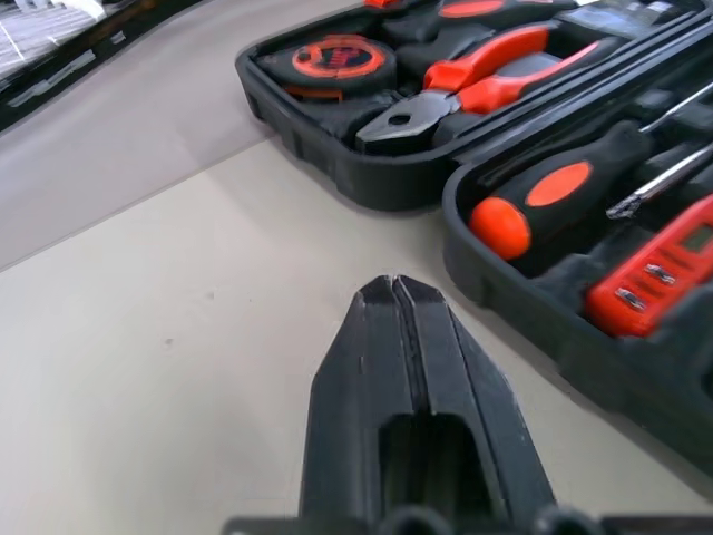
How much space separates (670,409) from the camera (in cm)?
10.6

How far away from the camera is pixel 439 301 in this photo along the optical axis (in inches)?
3.24

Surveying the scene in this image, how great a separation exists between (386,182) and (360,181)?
0.037 ft

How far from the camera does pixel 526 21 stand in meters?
0.242

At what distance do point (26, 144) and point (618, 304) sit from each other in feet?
1.007

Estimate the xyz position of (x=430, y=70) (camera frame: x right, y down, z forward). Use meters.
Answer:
(0.034, -0.091, 0.201)

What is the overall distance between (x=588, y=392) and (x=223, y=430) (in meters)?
0.108

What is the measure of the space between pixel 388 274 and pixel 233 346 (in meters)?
0.062

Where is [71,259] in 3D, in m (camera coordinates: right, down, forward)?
(-0.123, -0.004, 0.190)

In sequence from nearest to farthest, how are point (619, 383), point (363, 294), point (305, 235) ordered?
point (363, 294) → point (619, 383) → point (305, 235)

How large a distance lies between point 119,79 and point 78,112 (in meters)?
0.040

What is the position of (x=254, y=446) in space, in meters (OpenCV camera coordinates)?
(-0.029, 0.052, 0.128)

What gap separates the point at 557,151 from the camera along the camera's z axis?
16.8cm

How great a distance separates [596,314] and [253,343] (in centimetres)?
10.8

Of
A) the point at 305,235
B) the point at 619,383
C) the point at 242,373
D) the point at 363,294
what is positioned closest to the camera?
the point at 363,294

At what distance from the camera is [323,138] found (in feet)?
0.590

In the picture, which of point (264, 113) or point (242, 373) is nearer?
point (242, 373)

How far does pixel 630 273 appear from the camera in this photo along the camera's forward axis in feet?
0.413

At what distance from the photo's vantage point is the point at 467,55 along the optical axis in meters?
0.212

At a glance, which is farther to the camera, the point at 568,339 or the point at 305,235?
the point at 305,235

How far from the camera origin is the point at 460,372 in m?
0.065

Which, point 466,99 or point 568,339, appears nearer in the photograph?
point 568,339

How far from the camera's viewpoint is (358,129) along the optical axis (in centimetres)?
18.8
